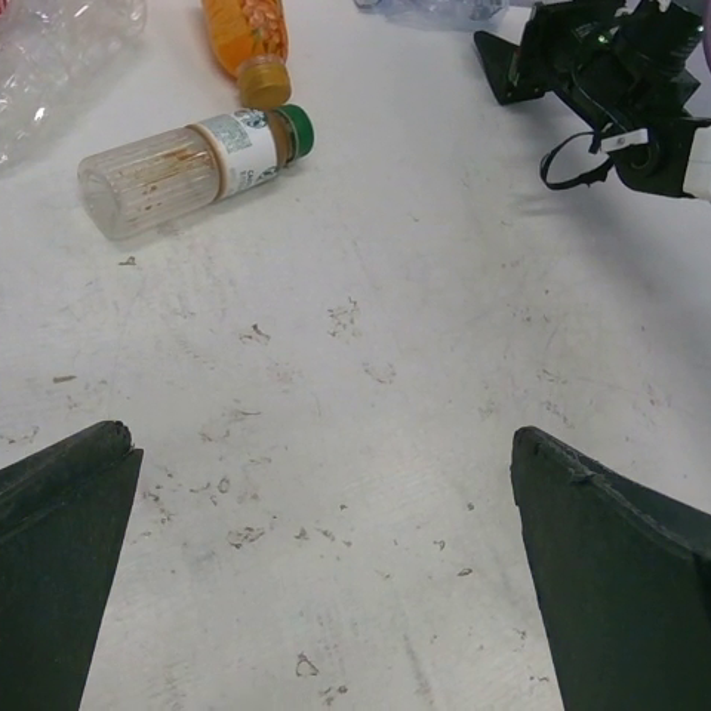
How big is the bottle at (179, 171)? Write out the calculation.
True size ~ 17.2 cm
Edge pixels: (85, 205), (311, 125)
Size in pixels = sqrt((311 - 85)**2 + (205 - 125)**2) = 240 px
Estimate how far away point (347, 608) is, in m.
0.38
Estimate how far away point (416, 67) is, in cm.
62.6
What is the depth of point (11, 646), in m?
0.09
